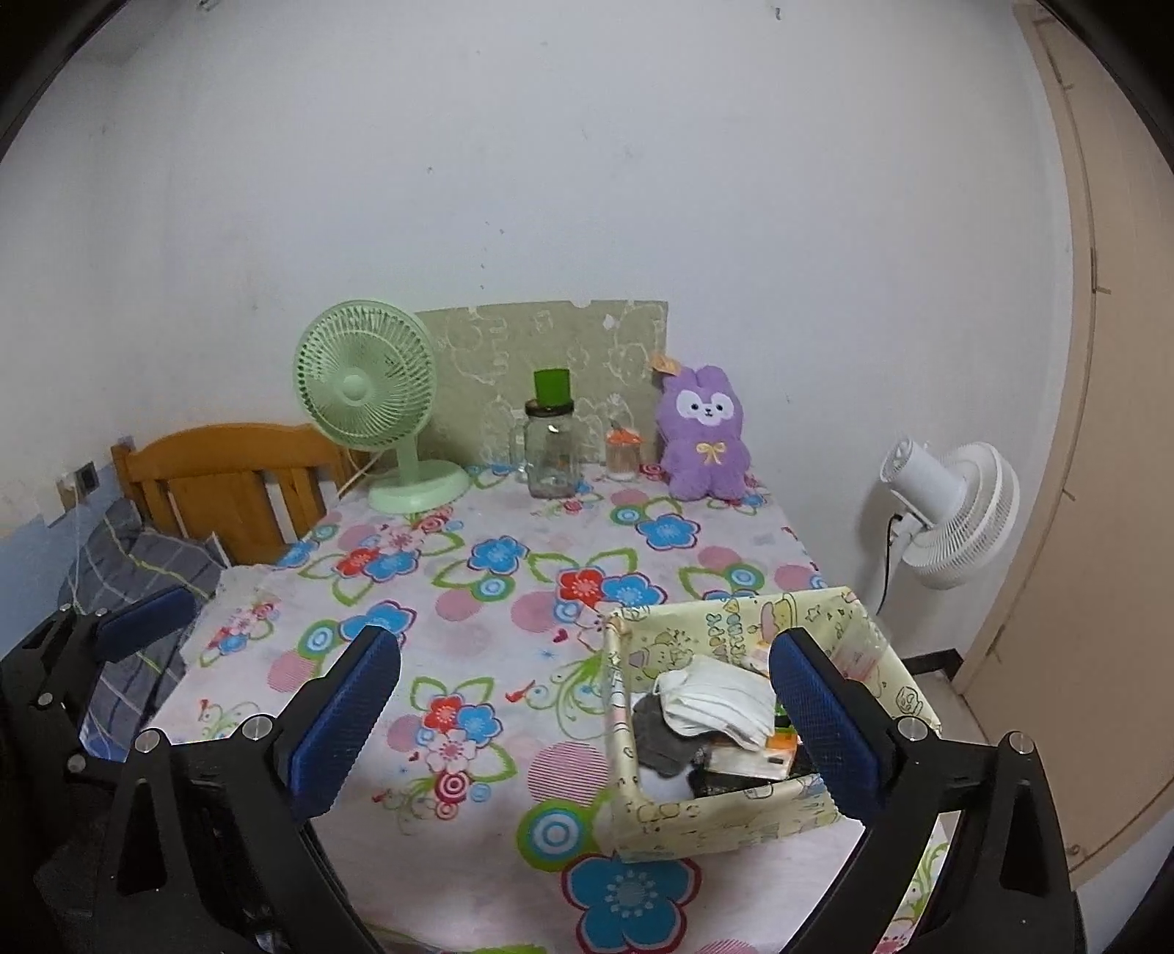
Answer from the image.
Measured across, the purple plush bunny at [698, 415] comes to 12.0 centimeters.
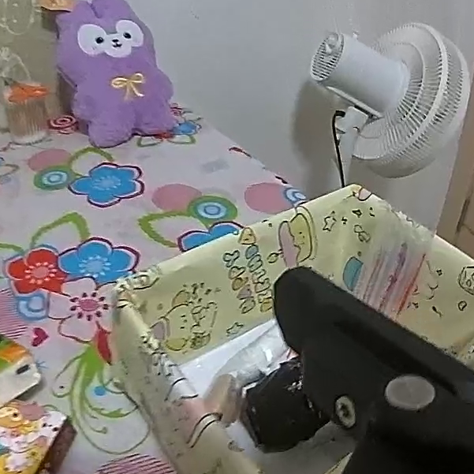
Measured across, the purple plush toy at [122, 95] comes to 11.7 centimeters.
